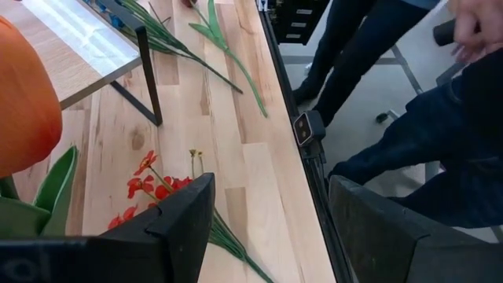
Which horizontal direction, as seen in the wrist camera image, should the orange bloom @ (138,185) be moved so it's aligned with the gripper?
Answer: Right.
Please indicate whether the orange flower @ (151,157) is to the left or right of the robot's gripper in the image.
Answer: Left.
